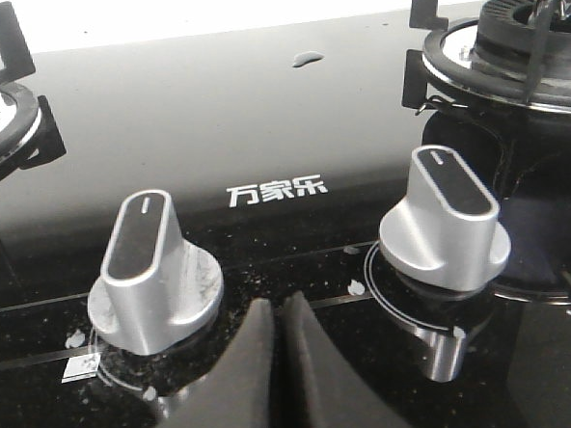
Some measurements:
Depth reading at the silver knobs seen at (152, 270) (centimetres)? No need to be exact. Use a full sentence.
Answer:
From where the picture was taken, the silver knobs seen at (152, 270) are about 13 cm away.
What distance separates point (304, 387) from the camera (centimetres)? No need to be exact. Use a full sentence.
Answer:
The range from the camera to point (304, 387) is 8 cm.
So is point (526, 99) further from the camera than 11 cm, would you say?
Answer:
yes
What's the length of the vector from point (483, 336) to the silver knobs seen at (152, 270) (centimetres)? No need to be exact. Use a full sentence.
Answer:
A straight line from point (483, 336) to the silver knobs seen at (152, 270) would be 11 cm long.
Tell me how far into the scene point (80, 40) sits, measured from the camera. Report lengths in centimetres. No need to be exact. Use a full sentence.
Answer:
The photo places point (80, 40) at a depth of 52 cm.
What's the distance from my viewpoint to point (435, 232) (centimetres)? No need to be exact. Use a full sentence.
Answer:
The range from the camera to point (435, 232) is 15 cm.
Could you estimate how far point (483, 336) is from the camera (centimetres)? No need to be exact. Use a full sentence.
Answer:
Point (483, 336) appears at a camera distance of 16 cm.
